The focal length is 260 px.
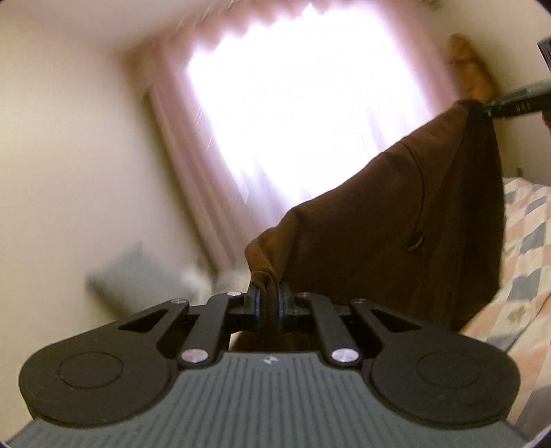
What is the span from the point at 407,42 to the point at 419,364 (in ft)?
7.886

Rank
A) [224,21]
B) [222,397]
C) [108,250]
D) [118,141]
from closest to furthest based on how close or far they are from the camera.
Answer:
[222,397] < [108,250] < [118,141] < [224,21]

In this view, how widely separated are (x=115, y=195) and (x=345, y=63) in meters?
1.778

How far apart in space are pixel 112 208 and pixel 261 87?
1.302 meters

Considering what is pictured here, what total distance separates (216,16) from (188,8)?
0.810 feet

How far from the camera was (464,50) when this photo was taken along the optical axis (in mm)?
1244

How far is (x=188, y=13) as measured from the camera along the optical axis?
1496 millimetres

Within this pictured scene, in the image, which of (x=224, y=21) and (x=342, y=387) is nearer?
(x=342, y=387)

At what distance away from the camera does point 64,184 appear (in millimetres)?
796

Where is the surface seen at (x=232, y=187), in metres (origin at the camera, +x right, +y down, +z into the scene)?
(-0.302, -0.263, 1.886)

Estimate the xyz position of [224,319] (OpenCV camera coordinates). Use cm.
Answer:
(-1.7, 3.3, 8.4)

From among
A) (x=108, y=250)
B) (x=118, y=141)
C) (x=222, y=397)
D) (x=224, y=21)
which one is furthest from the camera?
(x=224, y=21)

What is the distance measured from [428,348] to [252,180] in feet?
6.103

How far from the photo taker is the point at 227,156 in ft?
6.010

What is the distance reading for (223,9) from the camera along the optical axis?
5.048ft

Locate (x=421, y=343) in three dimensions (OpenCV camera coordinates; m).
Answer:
(0.043, 0.035, 0.060)

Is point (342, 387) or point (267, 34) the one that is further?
point (267, 34)

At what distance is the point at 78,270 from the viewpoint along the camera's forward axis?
0.755 meters

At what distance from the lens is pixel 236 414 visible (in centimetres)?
4.3

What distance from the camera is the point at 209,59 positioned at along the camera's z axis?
65.07 inches

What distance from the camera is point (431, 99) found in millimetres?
1677

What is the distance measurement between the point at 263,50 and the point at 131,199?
55.21 inches
